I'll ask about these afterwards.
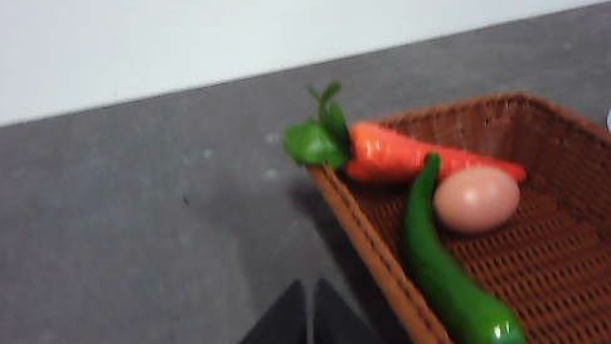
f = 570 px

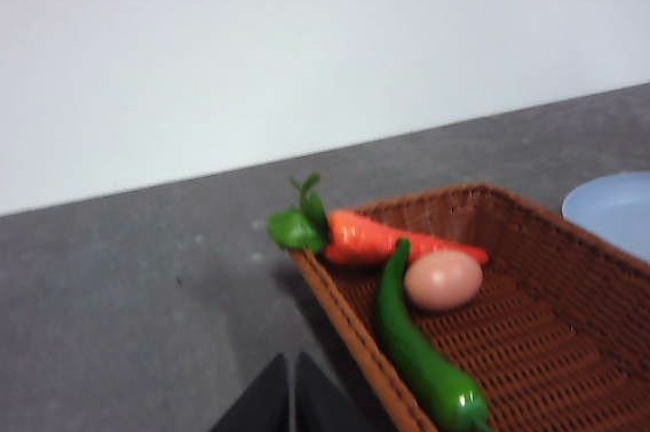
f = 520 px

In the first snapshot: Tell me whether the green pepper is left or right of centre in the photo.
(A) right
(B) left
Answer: (A) right
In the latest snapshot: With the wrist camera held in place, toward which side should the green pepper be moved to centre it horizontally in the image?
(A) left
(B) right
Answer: (A) left
